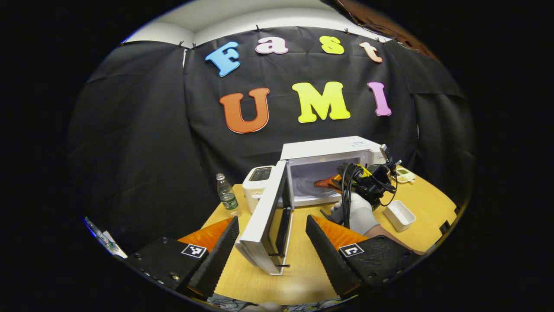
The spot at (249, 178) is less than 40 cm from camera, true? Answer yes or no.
no
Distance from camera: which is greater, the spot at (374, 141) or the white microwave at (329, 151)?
the spot at (374, 141)
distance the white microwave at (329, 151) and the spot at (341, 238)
approximately 38.6 cm
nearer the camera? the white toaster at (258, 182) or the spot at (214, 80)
the white toaster at (258, 182)
